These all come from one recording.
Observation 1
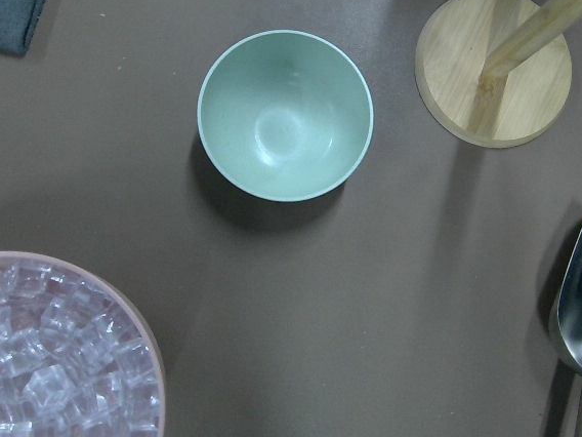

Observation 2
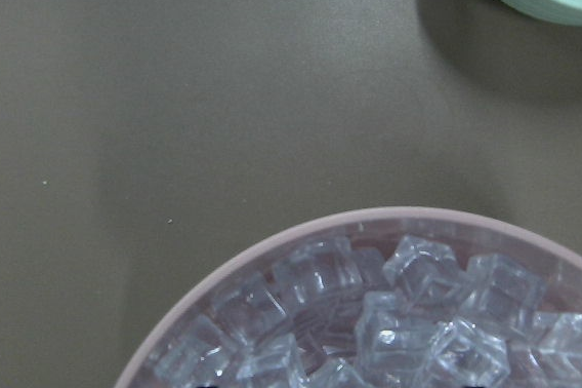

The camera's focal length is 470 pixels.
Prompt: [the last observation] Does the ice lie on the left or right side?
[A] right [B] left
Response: [A] right

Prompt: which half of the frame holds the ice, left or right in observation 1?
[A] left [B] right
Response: [A] left

